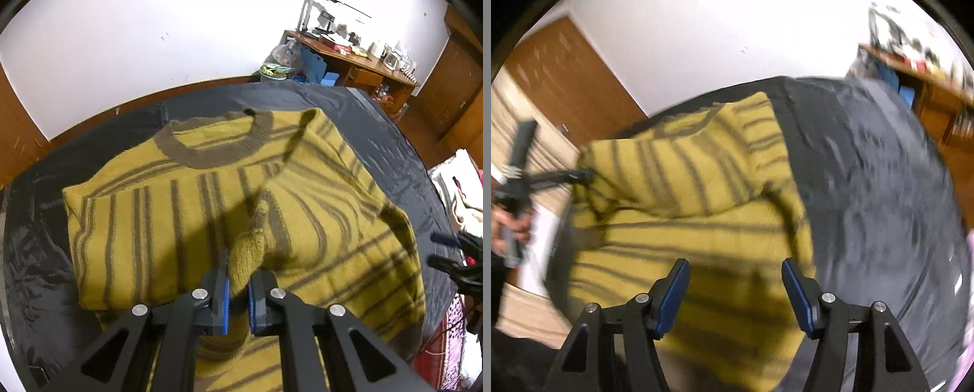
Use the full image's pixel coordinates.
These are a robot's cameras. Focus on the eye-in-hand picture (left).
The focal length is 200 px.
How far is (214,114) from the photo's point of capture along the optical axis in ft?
1.08

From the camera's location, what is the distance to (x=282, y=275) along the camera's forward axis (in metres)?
0.19

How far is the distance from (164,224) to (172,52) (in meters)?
1.32

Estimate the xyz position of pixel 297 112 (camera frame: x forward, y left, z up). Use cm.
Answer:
(31.8, -10.1, 15.1)

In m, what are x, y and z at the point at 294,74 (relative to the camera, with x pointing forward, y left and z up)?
(1.263, -0.408, 0.945)

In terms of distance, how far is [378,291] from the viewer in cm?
18.8

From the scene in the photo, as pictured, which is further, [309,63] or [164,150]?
[309,63]

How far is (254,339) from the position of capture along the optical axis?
0.17 meters

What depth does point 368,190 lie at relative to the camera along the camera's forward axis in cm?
25.6

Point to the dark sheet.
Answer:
(43,243)

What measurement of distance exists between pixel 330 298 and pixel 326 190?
140 mm

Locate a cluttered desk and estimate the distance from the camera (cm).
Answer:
(352, 59), 96.0 cm

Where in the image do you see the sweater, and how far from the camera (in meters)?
(240, 192), 0.233 meters

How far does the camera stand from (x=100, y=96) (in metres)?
0.97

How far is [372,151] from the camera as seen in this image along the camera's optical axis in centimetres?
33.3

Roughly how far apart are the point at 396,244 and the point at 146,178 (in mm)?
379

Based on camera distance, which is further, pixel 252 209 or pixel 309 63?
pixel 309 63

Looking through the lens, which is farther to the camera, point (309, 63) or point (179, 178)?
point (309, 63)

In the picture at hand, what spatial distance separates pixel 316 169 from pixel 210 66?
4.439ft

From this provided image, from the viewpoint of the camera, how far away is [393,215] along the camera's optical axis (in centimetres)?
23.5
